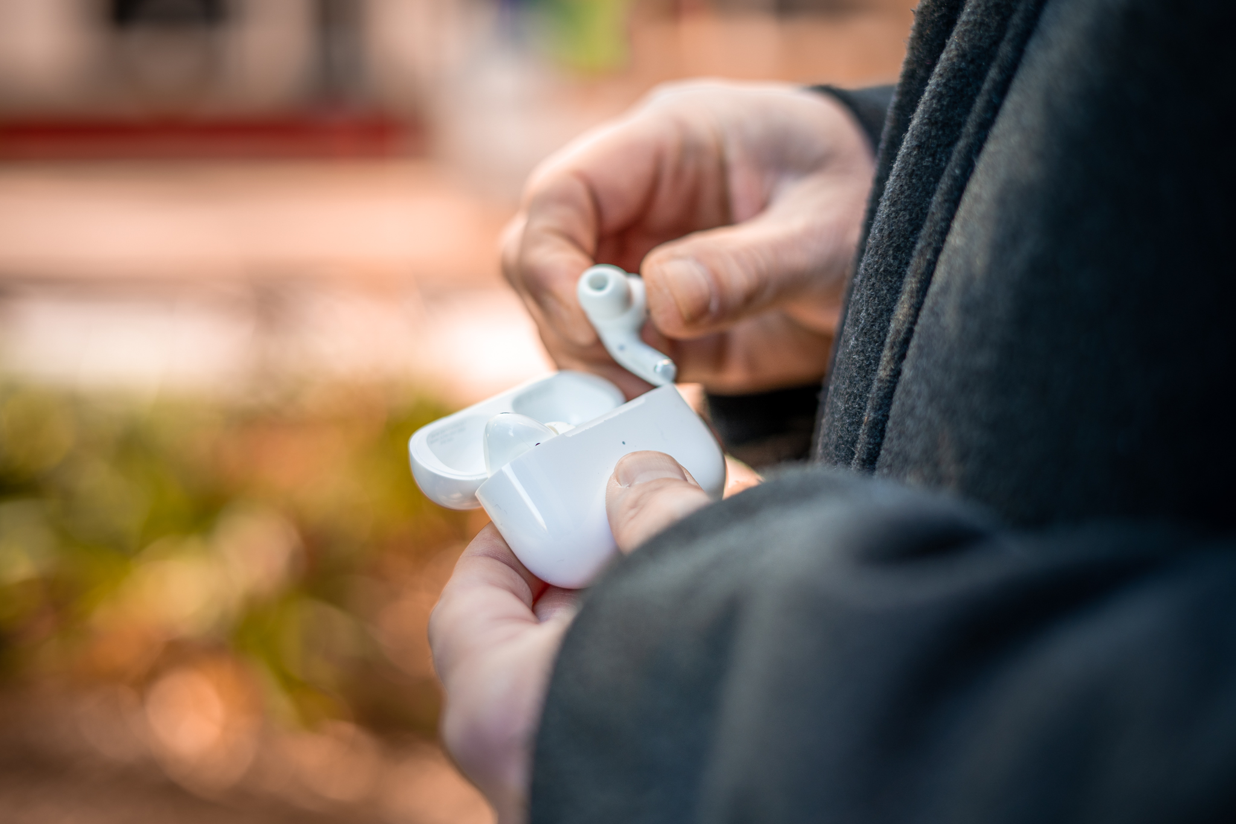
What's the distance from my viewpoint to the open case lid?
246mm.
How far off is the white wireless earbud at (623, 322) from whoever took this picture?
264mm.
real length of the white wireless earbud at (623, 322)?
31mm.
